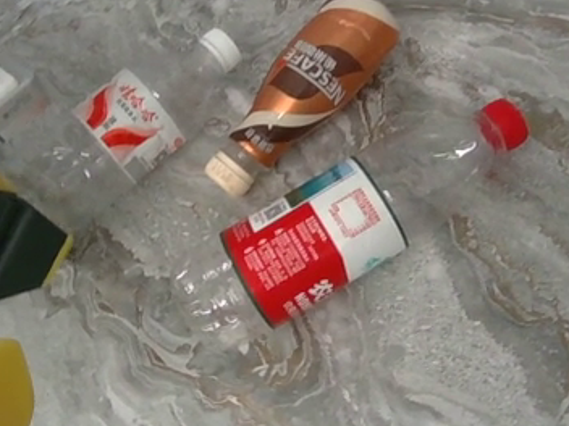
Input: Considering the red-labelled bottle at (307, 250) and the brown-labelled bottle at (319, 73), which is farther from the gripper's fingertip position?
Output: The brown-labelled bottle.
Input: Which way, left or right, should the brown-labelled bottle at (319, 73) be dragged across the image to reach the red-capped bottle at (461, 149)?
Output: Right.
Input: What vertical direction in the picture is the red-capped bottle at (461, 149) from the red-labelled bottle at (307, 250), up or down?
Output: Up.
